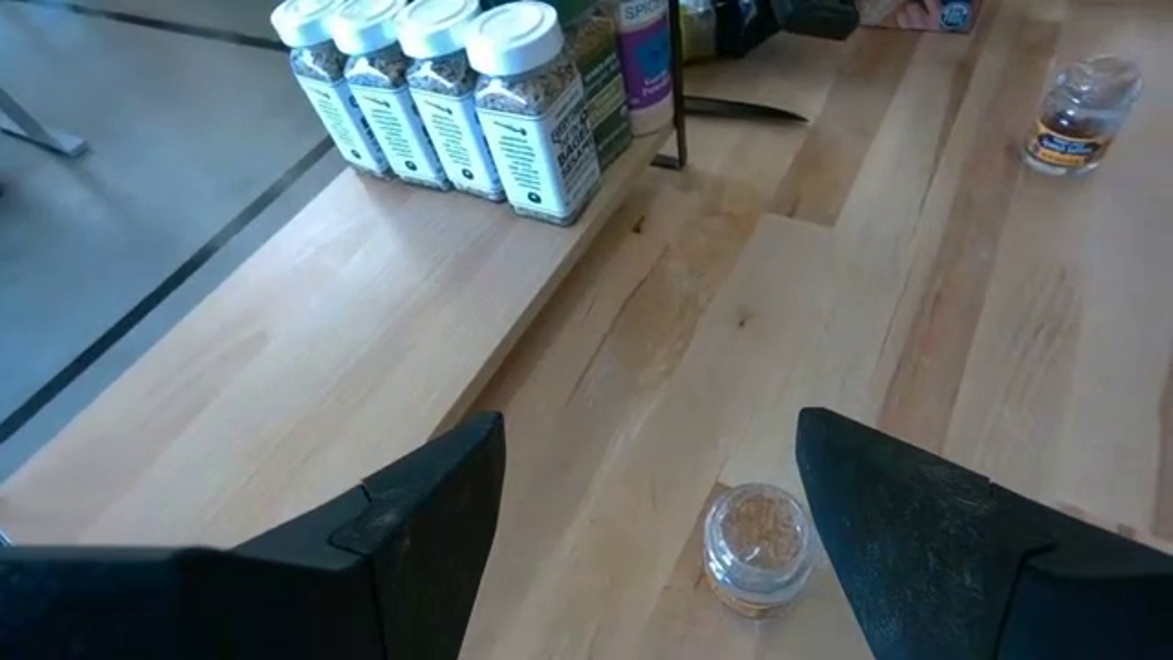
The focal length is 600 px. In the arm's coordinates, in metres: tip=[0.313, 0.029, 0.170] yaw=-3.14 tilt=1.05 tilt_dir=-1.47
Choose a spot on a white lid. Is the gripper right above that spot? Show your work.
White lid: at (515, 39)
Spot straight below the gripper: (686, 648)
Error right in the picture ≈ -0.048 m
Error up in the picture ≈ 0.214 m
Picture right, in the arm's axes = (cos(yaw), sin(yaw)) = (cos(-3.14), sin(-3.14)) = (-1.000, -0.002)
Picture up, in the arm's axes = (-sin(yaw), cos(yaw)) = (0.002, -1.000)
Move = error right × picture right + error up × picture up = -0.048 × (-1.000, -0.002) + 0.214 × (0.002, -1.000) = (0.048, -0.214) m
New position = tip + move = (0.313, 0.029) + (0.048, -0.214) = (0.361, -0.185) m
Length of the move = √(0.048² + (-0.214)²) = 0.219 m
Lined up (within 0.02 m)? 0.219 ≥ 0.02, so no
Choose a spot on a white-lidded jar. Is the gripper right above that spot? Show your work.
White-lidded jar: at (343, 120)
Spot straight below the gripper: (686, 648)
Error right in the picture ≈ -0.174 m
Error up in the picture ≈ 0.270 m
Picture right, in the arm's axes = (cos(yaw), sin(yaw)) = (cos(-3.14), sin(-3.14)) = (-1.000, -0.002)
Picture up, in the arm's axes = (-sin(yaw), cos(yaw)) = (0.002, -1.000)
Move = error right × picture right + error up × picture up = -0.174 × (-1.000, -0.002) + 0.270 × (0.002, -1.000) = (0.175, -0.270) m
New position = tip + move = (0.313, 0.029) + (0.175, -0.270) = (0.488, -0.241) m
Length of the move = √(0.175² + (-0.270)²) = 0.322 m
Lined up (within 0.02 m)? 0.322 ≥ 0.02, so no
